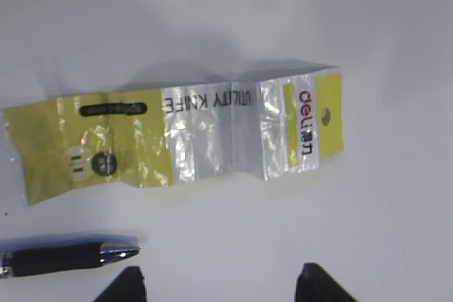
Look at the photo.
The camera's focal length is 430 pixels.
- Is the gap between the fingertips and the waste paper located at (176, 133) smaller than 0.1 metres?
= yes
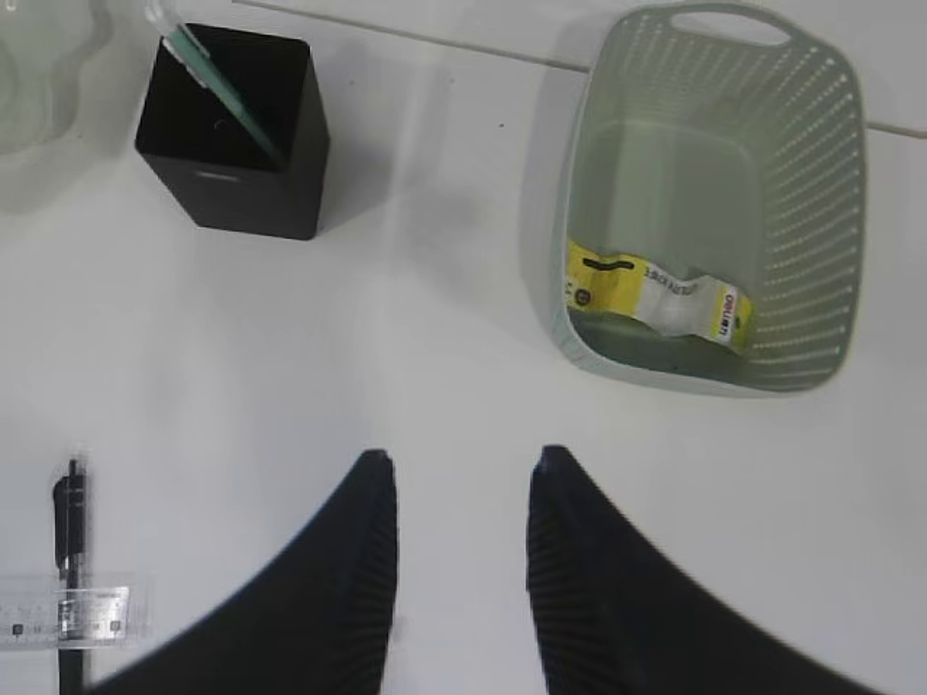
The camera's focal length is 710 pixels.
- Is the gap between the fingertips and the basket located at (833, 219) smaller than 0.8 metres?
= yes
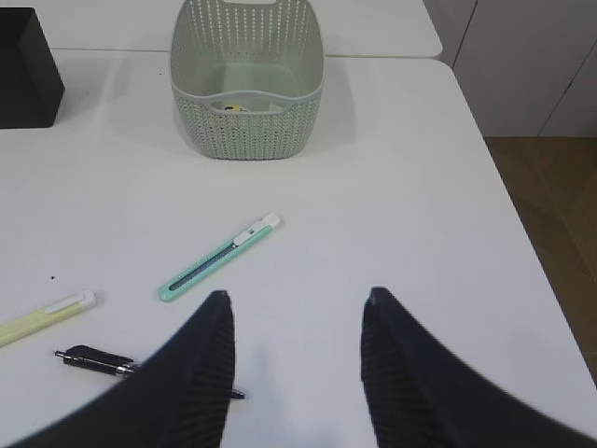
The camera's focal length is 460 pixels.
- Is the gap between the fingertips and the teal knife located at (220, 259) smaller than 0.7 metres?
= yes
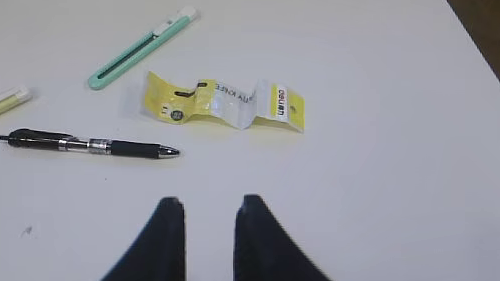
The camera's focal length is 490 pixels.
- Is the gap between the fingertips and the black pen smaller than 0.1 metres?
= no
